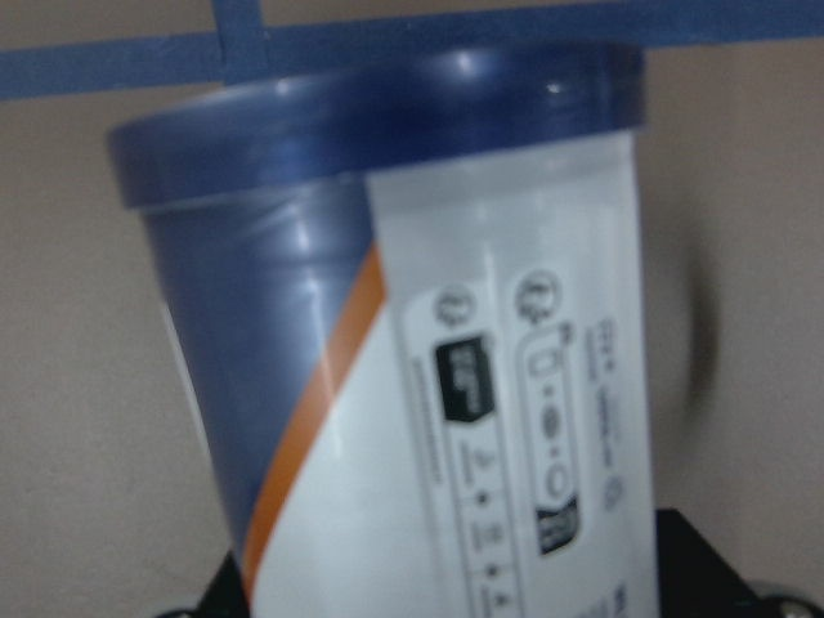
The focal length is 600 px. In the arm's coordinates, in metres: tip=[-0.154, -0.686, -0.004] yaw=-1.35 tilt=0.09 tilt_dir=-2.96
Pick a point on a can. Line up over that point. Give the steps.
Can: pixel (437, 386)
Spot straight below the gripper: (459, 526)
Offset right in the picture ≈ -0.007 m
Offset up in the picture ≈ 0.066 m
Picture right, in the arm's axes = (cos(yaw), sin(yaw)) = (cos(-1.35), sin(-1.35)) = (0.219, -0.976)
Picture up, in the arm's axes = (-sin(yaw), cos(yaw)) = (0.976, 0.219)
Move = offset right × picture right + offset up × picture up = -0.007 × (0.219, -0.976) + 0.066 × (0.976, 0.219) = (0.063, 0.021) m
Target = tip + move = (-0.154, -0.686) + (0.063, 0.021) = (-0.091, -0.665) m
Distance to move = √(0.063² + 0.021²) = 0.066 m
Lined up before moving (within 0.02 m)? 0.066 ≥ 0.02, so no
